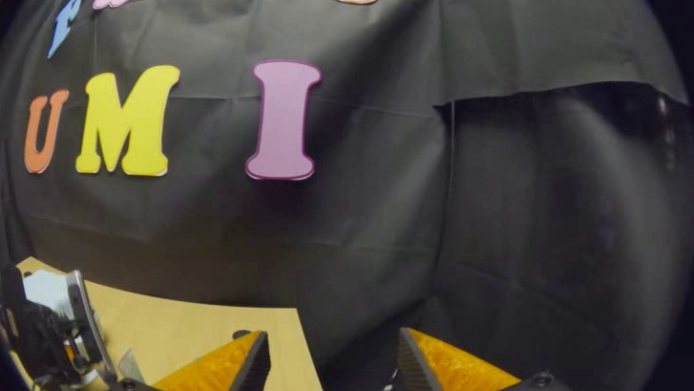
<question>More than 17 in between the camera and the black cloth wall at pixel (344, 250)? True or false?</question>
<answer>True</answer>
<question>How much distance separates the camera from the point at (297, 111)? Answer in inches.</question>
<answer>Roughly 29.0 in</answer>
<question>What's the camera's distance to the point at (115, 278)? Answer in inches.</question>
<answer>Roughly 26.8 in</answer>
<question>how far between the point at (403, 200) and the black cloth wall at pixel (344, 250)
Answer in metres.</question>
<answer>Roughly 0.216 m</answer>
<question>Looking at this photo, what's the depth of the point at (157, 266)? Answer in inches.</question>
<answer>Roughly 28.3 in</answer>
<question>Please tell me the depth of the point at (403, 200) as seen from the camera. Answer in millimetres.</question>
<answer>Roughly 821 mm</answer>
